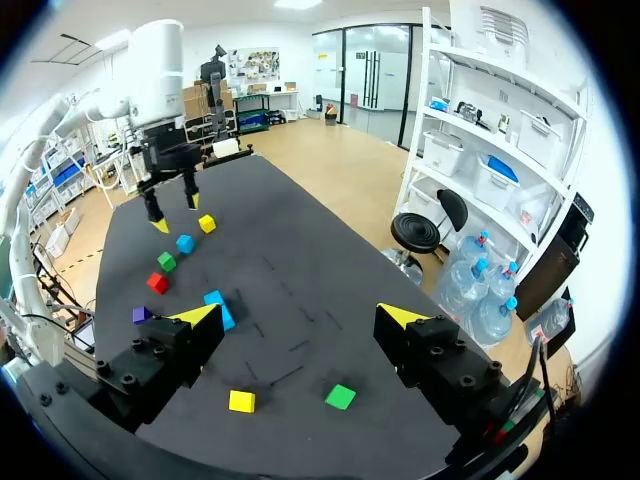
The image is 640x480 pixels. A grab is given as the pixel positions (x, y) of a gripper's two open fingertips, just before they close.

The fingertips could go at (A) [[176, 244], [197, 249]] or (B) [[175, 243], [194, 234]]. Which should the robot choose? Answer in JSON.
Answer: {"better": "A", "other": "misses"}

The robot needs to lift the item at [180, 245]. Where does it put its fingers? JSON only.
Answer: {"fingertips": [[176, 252], [197, 240]]}

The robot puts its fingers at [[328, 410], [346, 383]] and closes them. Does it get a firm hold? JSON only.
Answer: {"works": true}

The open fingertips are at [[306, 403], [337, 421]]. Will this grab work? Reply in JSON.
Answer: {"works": false, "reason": "misses"}

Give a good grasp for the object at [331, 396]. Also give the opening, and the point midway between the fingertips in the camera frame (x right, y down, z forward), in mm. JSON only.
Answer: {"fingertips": [[323, 389], [354, 405]], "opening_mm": 53, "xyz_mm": [48, 238, 234]}

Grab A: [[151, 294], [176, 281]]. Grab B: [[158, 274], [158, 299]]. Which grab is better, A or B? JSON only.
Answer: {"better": "B", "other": "slips"}

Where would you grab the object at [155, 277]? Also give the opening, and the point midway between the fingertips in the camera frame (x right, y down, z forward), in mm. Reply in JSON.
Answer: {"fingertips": [[146, 288], [173, 285]], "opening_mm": 76, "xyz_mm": [-312, 116, 359]}

